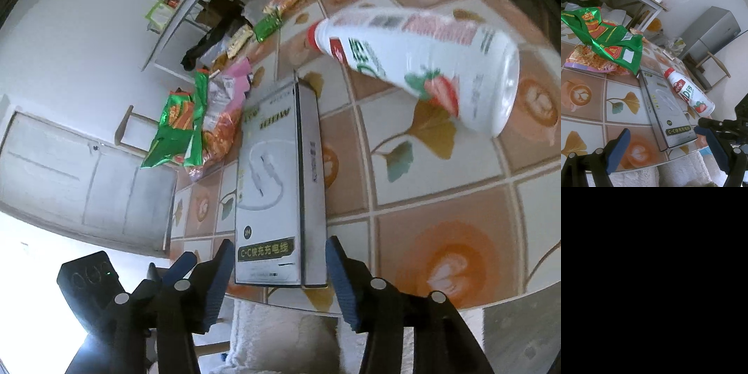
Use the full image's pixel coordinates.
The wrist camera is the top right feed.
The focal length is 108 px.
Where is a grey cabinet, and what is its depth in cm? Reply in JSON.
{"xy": [711, 32], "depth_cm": 153.1}
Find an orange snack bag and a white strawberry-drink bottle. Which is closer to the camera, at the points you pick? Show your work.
Orange snack bag: pixel (594, 63), depth ≈ 15.2 cm
White strawberry-drink bottle: pixel (689, 93), depth ≈ 32.4 cm
Depths: 15.2 < 32.4
Closer: orange snack bag
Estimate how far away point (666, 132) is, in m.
0.178
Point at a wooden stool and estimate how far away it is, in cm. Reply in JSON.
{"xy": [720, 64], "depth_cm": 120.6}
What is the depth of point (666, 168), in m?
0.212
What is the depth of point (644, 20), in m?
1.110
